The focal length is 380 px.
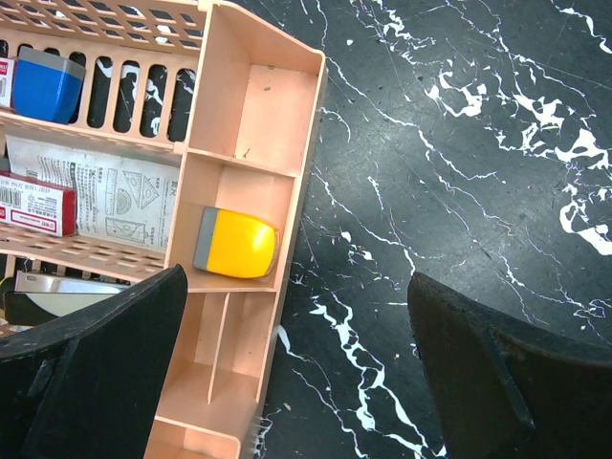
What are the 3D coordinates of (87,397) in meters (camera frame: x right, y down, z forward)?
(-0.047, 0.037, 0.082)

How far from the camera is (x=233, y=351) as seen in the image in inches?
11.35

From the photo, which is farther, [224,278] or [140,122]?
[140,122]

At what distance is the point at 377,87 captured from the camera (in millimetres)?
281

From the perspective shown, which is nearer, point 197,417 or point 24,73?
point 197,417

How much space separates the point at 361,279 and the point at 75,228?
23.4 cm

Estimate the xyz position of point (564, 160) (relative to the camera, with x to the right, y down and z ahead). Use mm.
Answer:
(192, -52, 268)

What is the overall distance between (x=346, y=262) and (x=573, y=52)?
221mm

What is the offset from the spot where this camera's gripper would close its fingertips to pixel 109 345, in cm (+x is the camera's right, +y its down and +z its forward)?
(-4.5, 0.9, -5.8)

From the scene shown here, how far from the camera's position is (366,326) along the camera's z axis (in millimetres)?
293

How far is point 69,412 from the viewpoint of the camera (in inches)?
2.98

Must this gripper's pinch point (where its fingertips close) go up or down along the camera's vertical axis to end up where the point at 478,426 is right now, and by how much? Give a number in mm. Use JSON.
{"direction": "down", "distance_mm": 28}

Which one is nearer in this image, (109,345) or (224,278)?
(109,345)

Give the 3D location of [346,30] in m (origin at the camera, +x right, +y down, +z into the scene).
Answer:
(0.036, -0.152, 0.281)

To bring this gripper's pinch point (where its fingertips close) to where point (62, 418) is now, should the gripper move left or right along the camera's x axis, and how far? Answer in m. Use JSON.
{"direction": "left", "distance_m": 0.045}

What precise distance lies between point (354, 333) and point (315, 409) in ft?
0.234

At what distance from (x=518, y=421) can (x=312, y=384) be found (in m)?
0.246

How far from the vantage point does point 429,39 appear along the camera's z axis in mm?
274

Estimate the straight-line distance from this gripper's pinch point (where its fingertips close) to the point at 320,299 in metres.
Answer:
0.151

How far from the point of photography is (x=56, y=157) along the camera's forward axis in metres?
0.288

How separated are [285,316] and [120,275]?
0.428ft

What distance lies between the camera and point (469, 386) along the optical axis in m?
0.094

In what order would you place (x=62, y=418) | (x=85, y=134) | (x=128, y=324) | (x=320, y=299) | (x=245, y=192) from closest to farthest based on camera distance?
(x=62, y=418) → (x=128, y=324) → (x=85, y=134) → (x=245, y=192) → (x=320, y=299)

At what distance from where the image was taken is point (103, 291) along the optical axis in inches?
10.93

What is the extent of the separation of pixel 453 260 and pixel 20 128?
1.131 feet

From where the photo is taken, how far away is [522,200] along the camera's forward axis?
27.3cm

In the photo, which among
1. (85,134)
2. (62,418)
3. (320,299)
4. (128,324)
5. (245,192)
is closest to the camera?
(62,418)
